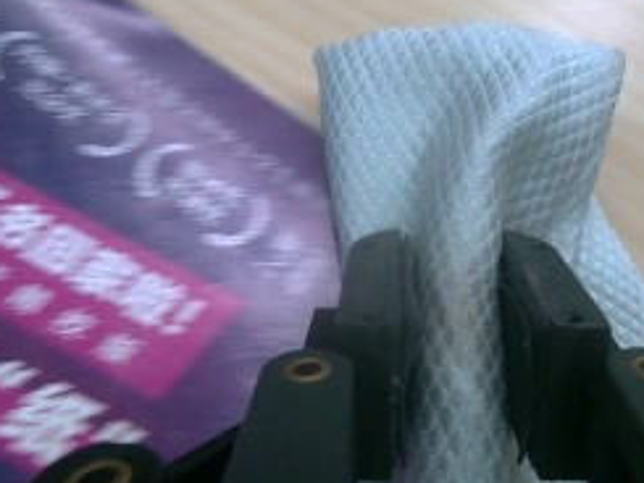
is the spot at pixel x=119, y=101 nearer to camera compared to the spot at pixel x=27, y=434
Yes or no?

no

What's the distance to the spot at pixel x=314, y=192 from the camera position? Answer in a sentence.

Its depth is about 13.4 cm.

The folded white wipe at x=469, y=164 vs the purple cover at x=6, y=253: is the first one nearer the camera? Yes or no?

yes

How far is the spot at pixel x=414, y=161 to the spot at pixel x=440, y=465? Tell me briefly.

About 5.1 cm, straight-line.

Check whether the distance from the camera to the spot at pixel x=14, y=145 is below 20 cm. Yes or no?

yes

Pick the nearer of the spot at pixel x=414, y=161 and the spot at pixel x=440, y=465. Tell me briefly.

The spot at pixel x=440, y=465, I think.

